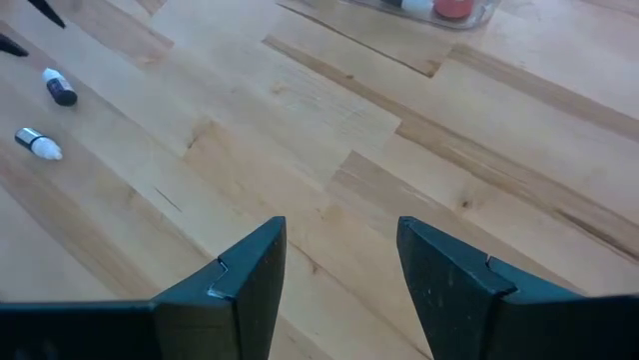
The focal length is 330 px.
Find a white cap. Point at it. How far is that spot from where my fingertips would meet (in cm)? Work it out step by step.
Where the fingertips would meet: at (349, 234), depth ≈ 10.9 cm
White cap: at (45, 148), depth ≈ 30.0 cm
Forward = object depth - fingertip depth = 30.0 - 10.9 = 19.1 cm
Right of the fingertips ≈ -26.4 cm
Down from the fingertips ≈ -4.7 cm
Straight-line distance = √(forward² + right² + down²) = √(19.1² + (-26.4)² + (-4.7)²) = 32.9 cm
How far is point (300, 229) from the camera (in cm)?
25.4
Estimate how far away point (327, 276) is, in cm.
24.1
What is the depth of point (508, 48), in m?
0.269
